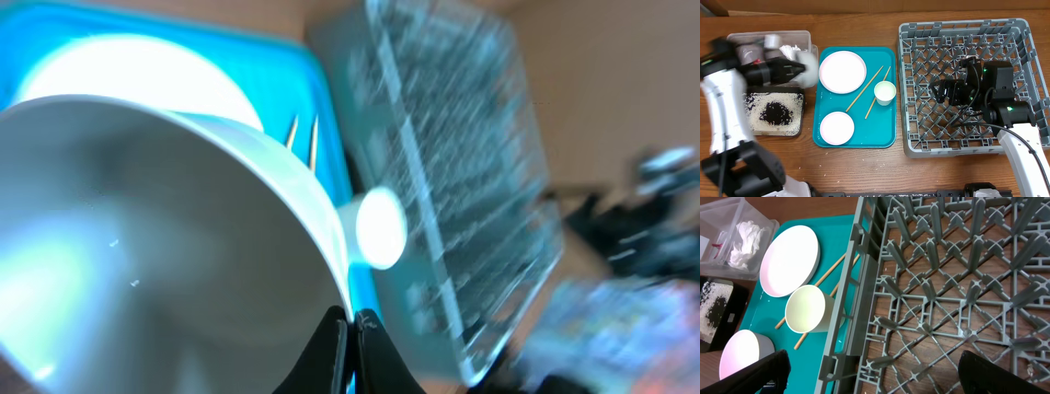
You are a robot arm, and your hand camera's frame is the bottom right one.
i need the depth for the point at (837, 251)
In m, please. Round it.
0.39 m.
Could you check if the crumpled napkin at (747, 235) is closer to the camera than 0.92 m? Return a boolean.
True
